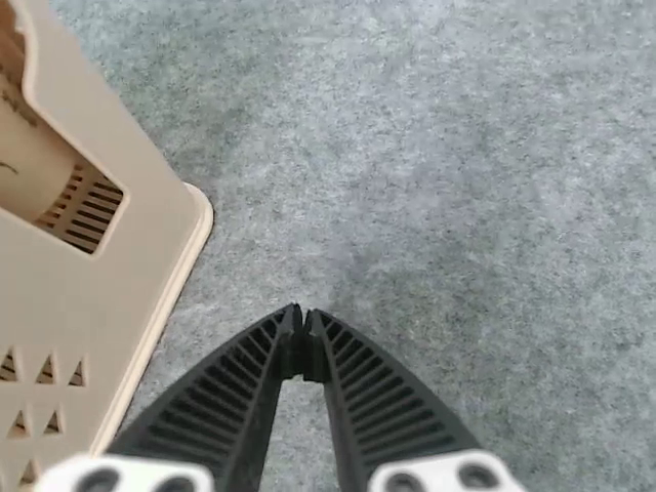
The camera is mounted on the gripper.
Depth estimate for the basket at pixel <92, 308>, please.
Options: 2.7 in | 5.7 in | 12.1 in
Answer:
5.7 in
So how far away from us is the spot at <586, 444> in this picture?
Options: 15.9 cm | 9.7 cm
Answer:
15.9 cm
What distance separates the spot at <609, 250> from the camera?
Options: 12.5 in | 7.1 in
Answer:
7.1 in
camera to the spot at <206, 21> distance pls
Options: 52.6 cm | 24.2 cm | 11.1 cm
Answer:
24.2 cm
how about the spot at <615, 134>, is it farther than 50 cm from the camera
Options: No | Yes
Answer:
No
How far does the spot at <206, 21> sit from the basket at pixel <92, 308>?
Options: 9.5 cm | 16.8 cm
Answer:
16.8 cm
